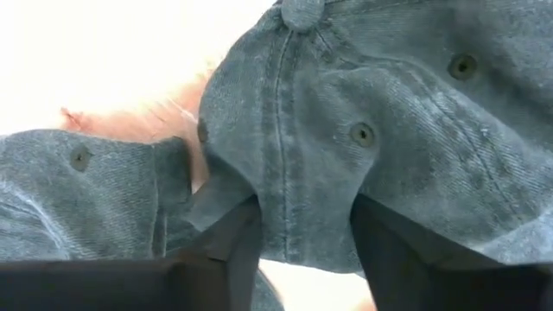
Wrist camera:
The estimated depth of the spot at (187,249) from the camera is 2.5 inches.
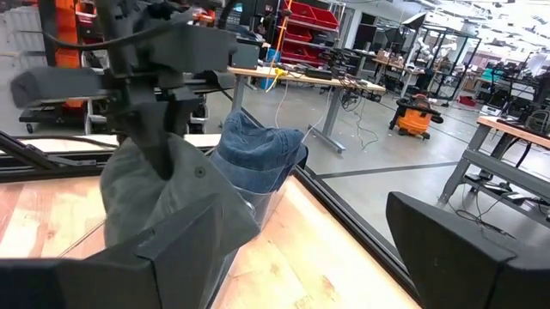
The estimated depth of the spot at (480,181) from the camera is 98.5 inches.
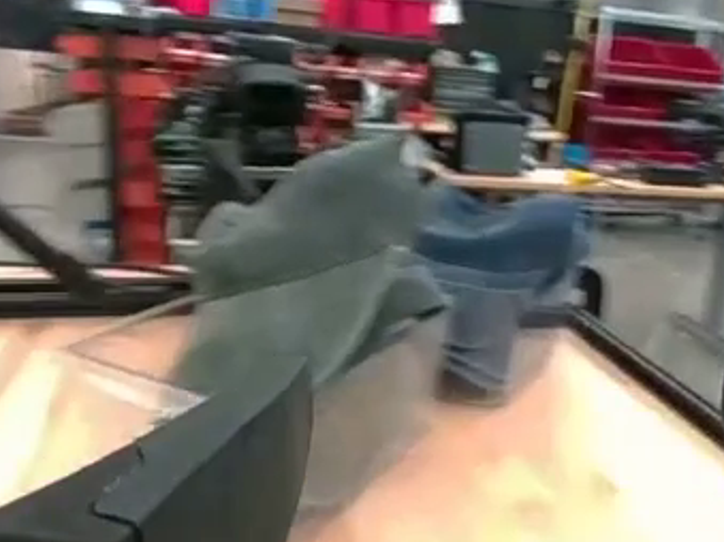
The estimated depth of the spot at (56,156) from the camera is 114.6 inches.
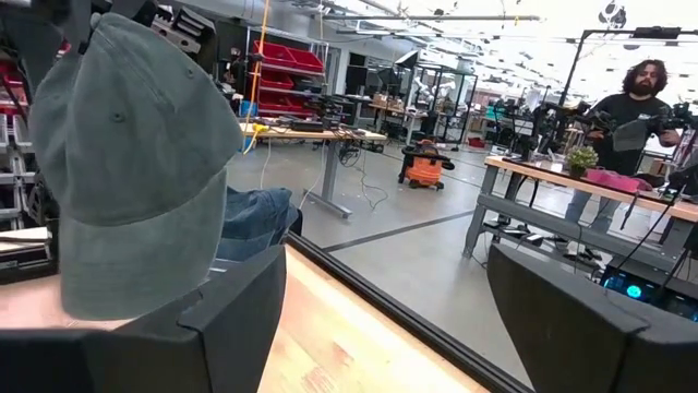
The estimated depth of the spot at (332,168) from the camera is 129.2 inches.
